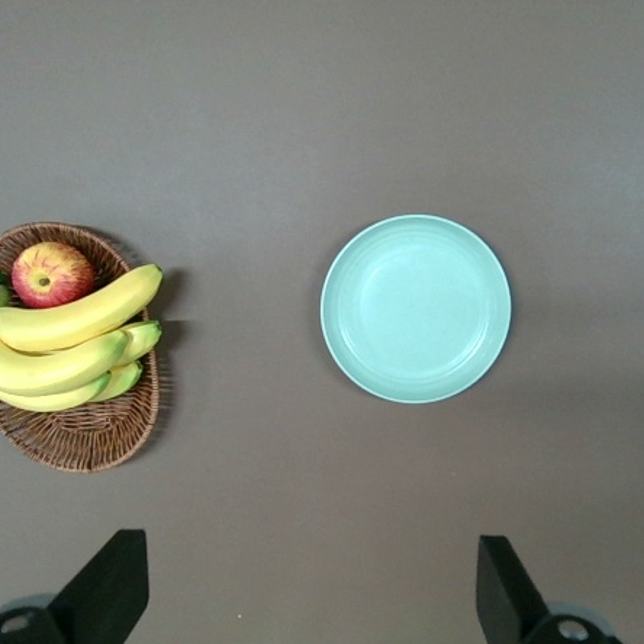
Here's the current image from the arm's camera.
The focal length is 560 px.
[request] The gripper's maximum opening is 11 inches. Is the pale mint-green plate at x=417, y=296 narrow enough to go between the fingers?
[reply] yes
[request] the spot where the pale mint-green plate at x=417, y=296 is: what camera-relative move (left/right, up/down, forward/back) gets the brown wicker basket at x=87, y=438 there? [inches]
[reply] right 14.9 inches, up 6.3 inches, back 1.9 inches
